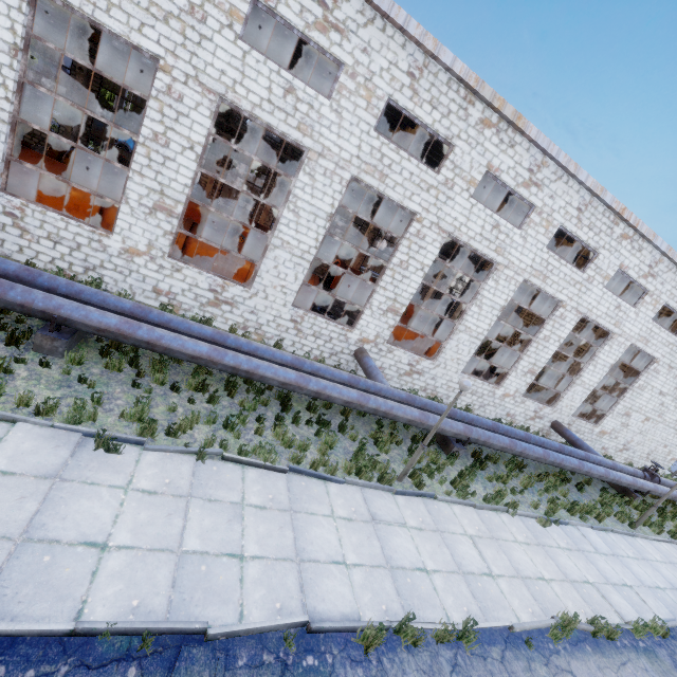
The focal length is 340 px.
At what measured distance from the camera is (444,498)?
953cm

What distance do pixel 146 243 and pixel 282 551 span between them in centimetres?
994

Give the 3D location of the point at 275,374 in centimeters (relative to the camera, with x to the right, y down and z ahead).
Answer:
(-169, 98, 908)

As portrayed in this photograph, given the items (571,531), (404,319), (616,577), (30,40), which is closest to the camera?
(30,40)

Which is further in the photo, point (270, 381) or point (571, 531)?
point (571, 531)

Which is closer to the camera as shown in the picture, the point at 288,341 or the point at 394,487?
the point at 394,487

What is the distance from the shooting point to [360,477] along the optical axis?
8.72m

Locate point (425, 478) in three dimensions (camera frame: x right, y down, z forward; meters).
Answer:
(2.44, 3.92, 9.47)

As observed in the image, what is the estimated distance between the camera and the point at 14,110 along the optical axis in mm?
9016

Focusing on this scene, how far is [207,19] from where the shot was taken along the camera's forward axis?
903 cm

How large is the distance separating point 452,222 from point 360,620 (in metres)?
12.5

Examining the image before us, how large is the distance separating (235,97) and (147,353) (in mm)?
7791

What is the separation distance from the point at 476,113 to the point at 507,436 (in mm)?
12209

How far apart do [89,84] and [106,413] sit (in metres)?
26.8

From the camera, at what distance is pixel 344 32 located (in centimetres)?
982

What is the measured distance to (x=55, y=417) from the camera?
625 centimetres

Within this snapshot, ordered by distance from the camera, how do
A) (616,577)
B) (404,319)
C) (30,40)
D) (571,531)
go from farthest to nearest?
1. (404,319)
2. (571,531)
3. (616,577)
4. (30,40)

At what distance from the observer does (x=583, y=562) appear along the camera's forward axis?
1023 cm

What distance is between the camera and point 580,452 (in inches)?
632

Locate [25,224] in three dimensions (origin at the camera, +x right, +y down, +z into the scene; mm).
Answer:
(-9242, -3362, 10008)

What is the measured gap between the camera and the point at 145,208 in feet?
34.6

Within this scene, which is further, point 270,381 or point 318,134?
point 318,134

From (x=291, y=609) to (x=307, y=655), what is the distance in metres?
0.60
